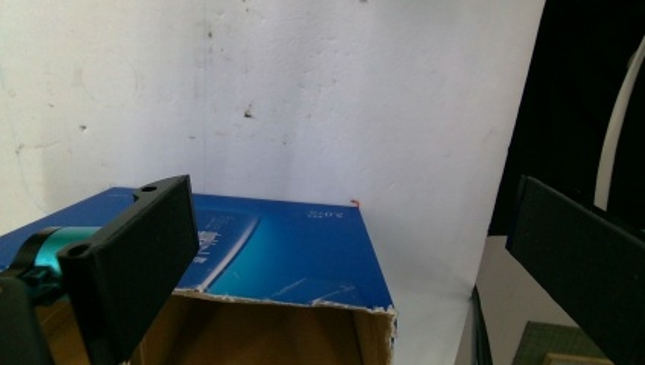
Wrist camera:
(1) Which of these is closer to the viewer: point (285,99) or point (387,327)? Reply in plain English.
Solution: Comparing point (285,99) with point (387,327), the nearer to the camera is point (387,327).
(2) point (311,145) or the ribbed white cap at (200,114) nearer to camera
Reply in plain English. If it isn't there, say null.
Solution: null
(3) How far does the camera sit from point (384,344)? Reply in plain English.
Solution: The z-distance from the camera to point (384,344) is 7.7 inches.
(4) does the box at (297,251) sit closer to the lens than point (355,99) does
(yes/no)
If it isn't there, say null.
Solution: Yes
